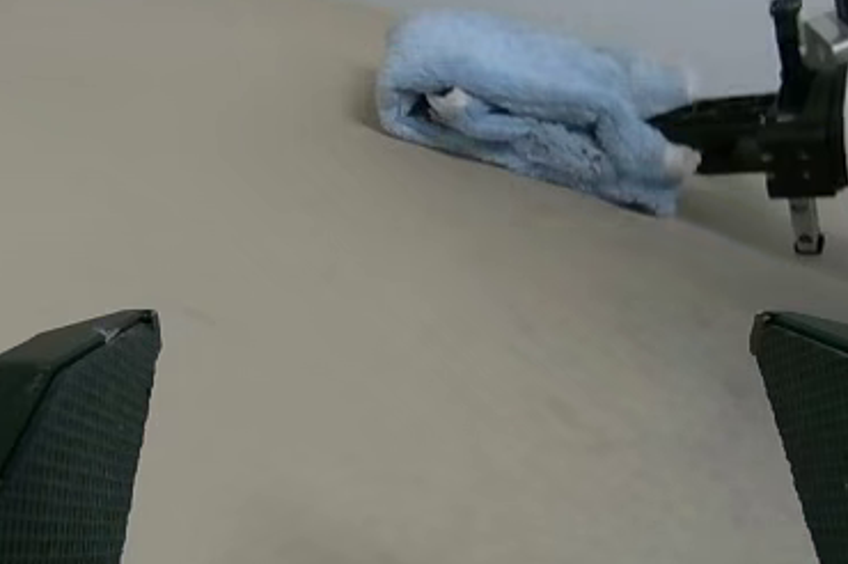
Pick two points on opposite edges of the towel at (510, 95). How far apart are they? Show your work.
Real span ≈ 14.3 cm
Edge pixels: (384, 57), (680, 147)
Apparent span = √((680 - 384)² + (147 - 57)²) = 309 px
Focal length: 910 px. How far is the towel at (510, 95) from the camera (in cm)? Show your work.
Depth = focal length × real span / apparent span = 910 × 14.3 / 309 = 42.1 cm
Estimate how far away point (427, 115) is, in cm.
42.9
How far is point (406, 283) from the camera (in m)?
0.290
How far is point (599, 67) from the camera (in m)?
0.430
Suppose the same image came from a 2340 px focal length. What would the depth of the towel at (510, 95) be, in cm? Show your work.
Depth = focal length × real span / apparent span = 2340 × 14.3 / 309 = 108.3 cm
